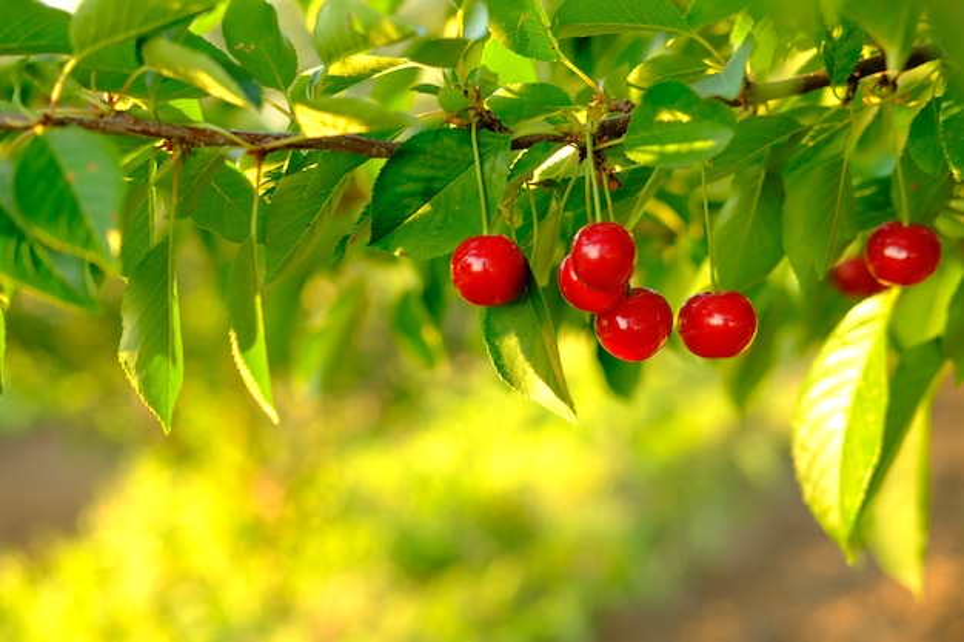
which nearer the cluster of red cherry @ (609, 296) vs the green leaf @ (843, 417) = cluster of red cherry
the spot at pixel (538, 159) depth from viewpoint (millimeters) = 376
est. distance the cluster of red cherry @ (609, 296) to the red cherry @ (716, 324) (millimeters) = 32
